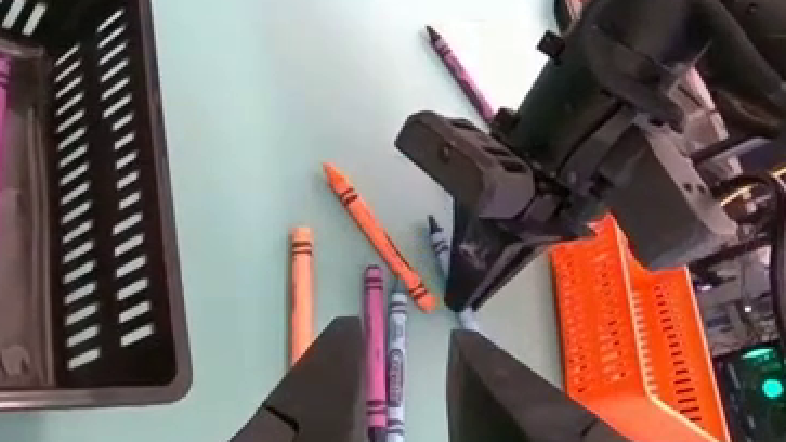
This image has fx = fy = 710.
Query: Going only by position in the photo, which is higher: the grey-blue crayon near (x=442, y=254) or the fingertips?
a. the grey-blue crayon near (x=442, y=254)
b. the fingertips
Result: a. the grey-blue crayon near (x=442, y=254)
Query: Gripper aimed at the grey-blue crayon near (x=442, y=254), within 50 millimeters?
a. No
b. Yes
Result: a. No
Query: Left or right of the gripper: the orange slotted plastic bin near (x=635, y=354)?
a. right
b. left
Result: a. right
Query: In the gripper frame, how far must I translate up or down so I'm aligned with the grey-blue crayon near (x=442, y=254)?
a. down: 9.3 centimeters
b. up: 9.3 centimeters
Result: a. down: 9.3 centimeters
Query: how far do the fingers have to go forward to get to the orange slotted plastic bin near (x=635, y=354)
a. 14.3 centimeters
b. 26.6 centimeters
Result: b. 26.6 centimeters
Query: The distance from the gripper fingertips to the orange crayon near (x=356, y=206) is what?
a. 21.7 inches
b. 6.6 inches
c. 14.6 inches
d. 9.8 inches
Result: d. 9.8 inches
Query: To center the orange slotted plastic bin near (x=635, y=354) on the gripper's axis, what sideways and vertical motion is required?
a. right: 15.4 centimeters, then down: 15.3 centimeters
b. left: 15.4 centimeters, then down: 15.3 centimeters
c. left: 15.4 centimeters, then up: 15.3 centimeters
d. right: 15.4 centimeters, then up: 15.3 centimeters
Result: a. right: 15.4 centimeters, then down: 15.3 centimeters
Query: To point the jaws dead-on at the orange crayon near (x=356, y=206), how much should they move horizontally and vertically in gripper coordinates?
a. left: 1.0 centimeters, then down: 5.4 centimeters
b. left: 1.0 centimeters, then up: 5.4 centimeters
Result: a. left: 1.0 centimeters, then down: 5.4 centimeters
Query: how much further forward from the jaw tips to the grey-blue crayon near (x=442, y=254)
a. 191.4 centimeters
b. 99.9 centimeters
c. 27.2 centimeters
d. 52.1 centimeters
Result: c. 27.2 centimeters
